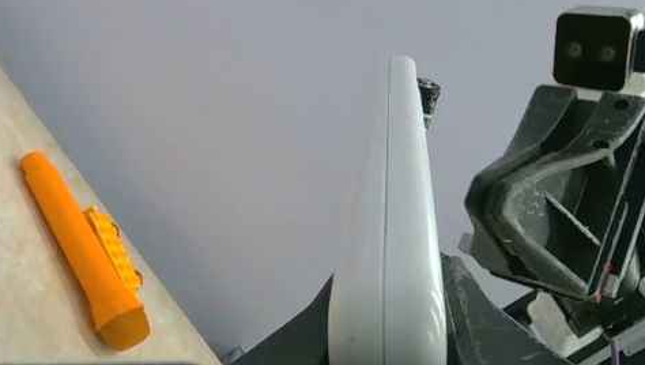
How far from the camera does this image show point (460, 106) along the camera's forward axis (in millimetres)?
812

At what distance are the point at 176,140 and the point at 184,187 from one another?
0.213 feet

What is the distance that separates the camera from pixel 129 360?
0.653 m

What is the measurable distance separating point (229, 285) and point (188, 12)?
0.381 m

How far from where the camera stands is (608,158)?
252mm

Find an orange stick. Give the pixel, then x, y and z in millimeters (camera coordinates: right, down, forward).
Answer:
[85,247], at (-243, 68, 647)

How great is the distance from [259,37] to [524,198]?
2.095 feet

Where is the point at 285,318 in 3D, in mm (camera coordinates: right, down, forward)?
(-53, 202, 888)

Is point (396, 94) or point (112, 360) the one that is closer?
point (396, 94)

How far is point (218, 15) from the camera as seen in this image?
2.630ft

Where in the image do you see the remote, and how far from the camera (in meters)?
[388,259], 0.092 meters

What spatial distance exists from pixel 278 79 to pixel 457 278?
707mm

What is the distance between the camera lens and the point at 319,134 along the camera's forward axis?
2.716 feet

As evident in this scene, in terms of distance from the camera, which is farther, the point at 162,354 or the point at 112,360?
the point at 162,354

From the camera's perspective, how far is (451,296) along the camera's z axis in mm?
118

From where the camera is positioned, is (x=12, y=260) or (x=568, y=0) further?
(x=568, y=0)

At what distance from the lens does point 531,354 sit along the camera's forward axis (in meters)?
0.087

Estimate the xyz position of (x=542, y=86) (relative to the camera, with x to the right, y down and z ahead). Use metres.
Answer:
(0.117, -0.051, 0.301)

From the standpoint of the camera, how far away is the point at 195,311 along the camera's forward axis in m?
0.888
